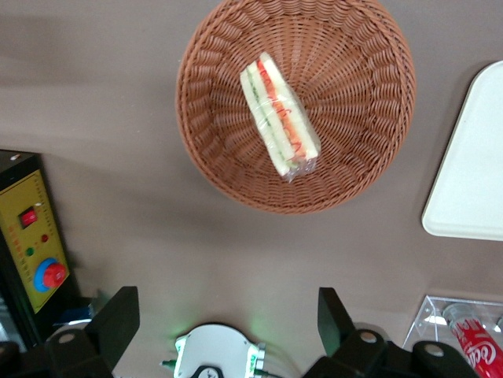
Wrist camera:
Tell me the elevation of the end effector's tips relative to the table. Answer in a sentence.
The tool tip's height over the table is 320 millimetres.
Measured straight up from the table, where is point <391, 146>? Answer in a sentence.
Measured up from the table, point <391, 146> is at 57 millimetres.
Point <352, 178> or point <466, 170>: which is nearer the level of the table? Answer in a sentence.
The one that's lower is point <466, 170>.
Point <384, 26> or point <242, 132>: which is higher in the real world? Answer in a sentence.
The one that's higher is point <384, 26>.
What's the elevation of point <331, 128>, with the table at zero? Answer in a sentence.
Point <331, 128> is 16 millimetres above the table.
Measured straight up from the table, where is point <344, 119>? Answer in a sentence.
Measured up from the table, point <344, 119> is at 16 millimetres.
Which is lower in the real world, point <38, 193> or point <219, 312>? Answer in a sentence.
The one that's lower is point <219, 312>.
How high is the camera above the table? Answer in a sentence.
The lens's height over the table is 437 millimetres.
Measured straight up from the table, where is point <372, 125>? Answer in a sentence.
Point <372, 125> is 21 millimetres above the table.
